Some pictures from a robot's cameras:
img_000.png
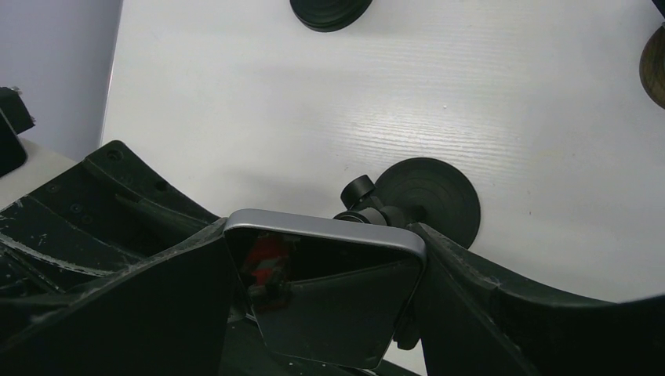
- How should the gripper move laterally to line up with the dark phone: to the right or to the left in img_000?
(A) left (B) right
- (A) left
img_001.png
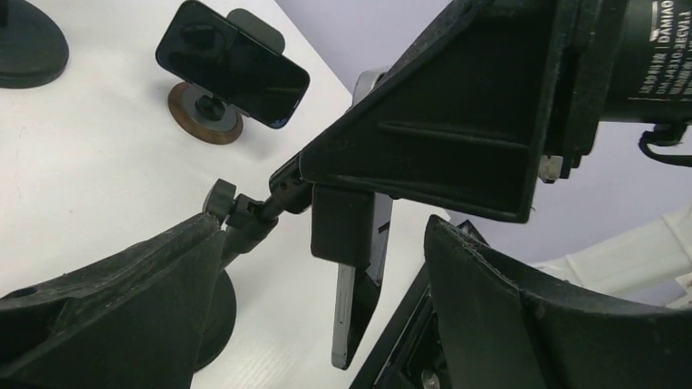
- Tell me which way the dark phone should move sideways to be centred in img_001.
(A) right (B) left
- (A) right
